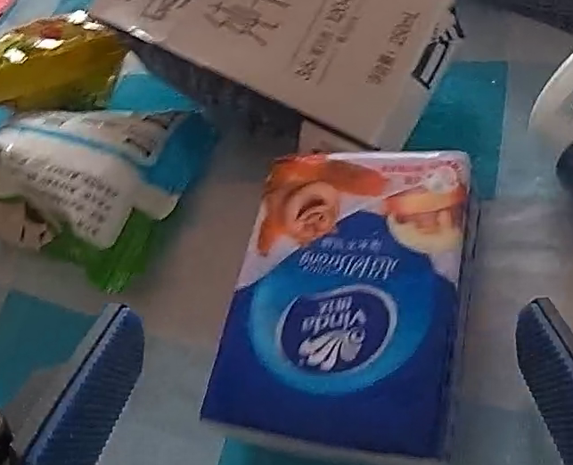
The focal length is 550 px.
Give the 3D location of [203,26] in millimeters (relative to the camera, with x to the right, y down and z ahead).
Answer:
(-27, -65, 166)

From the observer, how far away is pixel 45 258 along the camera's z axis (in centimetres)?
20.1

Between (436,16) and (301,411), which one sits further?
(436,16)

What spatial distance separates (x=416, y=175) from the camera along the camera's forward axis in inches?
4.97

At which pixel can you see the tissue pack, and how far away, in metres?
(345, 305), 0.116 metres

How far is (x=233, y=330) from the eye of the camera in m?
0.12

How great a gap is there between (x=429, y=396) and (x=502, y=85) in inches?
4.32

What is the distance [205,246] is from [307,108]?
57 mm

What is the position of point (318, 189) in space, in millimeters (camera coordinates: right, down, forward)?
(8, -11, 134)

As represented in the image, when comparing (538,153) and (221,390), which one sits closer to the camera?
(221,390)

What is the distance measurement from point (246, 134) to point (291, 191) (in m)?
0.07

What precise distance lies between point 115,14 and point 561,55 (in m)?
0.16

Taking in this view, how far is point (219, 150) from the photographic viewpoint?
7.67 inches

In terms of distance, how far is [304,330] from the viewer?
0.385ft

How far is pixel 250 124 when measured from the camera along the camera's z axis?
163 mm

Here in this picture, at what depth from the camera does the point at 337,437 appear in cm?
10.3

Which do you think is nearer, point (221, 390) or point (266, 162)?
point (221, 390)

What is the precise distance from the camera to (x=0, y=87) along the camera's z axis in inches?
7.91
